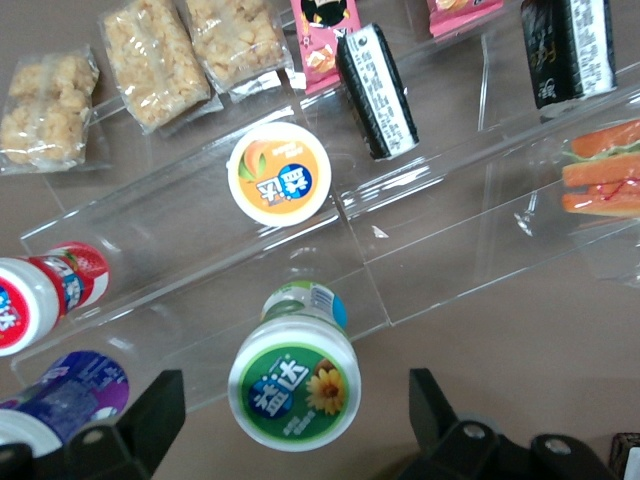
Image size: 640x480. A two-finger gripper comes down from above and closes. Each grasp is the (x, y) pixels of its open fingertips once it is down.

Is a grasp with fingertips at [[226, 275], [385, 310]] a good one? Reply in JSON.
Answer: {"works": false, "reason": "slips"}

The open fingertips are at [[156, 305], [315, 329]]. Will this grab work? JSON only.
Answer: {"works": false, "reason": "finger_hits_object"}

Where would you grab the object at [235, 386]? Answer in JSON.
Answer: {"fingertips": [[219, 348], [376, 367]]}

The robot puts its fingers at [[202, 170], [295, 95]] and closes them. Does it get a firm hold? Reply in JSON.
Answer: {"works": false, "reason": "slips"}

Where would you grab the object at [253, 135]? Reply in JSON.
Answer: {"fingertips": [[211, 176], [359, 161]]}

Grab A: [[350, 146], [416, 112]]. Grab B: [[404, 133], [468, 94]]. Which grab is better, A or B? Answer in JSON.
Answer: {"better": "A", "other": "finger_hits_object"}

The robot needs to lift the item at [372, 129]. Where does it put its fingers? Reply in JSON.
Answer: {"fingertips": [[336, 118], [411, 86]]}

